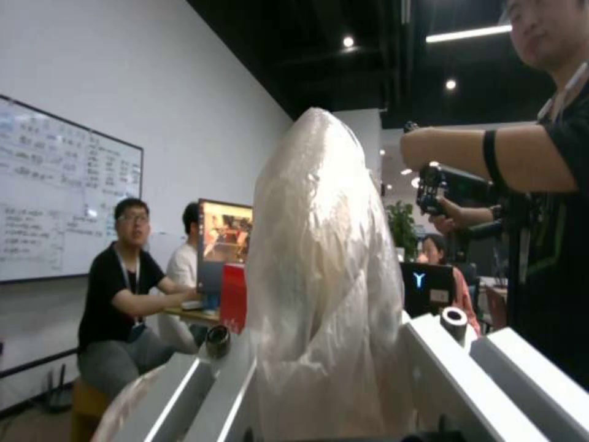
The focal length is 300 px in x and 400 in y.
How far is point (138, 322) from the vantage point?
71.69 inches

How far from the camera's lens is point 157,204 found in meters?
3.076

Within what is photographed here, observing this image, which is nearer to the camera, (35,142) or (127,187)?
(35,142)

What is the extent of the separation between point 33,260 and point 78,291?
532mm

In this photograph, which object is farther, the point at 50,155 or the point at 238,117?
the point at 238,117

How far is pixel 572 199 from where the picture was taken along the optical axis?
70.5 cm

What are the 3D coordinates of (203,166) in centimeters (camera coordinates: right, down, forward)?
(-112.5, -54.5, 372.6)

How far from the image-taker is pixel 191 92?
11.693 ft

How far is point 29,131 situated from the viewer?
6.581 feet

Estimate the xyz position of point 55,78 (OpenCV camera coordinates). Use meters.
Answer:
(-1.805, -0.831, 2.241)

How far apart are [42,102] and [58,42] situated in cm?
38.7

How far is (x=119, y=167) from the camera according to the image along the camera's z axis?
2640 mm

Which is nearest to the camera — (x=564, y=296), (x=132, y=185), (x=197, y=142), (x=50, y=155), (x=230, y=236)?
(x=564, y=296)

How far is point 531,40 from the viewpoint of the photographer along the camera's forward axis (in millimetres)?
852

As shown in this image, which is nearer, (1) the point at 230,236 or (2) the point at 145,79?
(1) the point at 230,236

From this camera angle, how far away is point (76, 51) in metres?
2.381

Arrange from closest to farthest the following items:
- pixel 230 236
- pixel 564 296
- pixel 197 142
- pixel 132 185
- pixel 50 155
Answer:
pixel 564 296
pixel 230 236
pixel 50 155
pixel 132 185
pixel 197 142

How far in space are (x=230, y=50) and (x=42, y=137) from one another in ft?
9.151

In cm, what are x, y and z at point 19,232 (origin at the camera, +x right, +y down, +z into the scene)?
(-180.1, 4.2, 194.6)

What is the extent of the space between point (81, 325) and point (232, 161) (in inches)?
111.74

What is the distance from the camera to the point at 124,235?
177.4 cm

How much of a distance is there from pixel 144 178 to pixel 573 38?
3.094 meters

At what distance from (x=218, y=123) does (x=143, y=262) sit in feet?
7.945
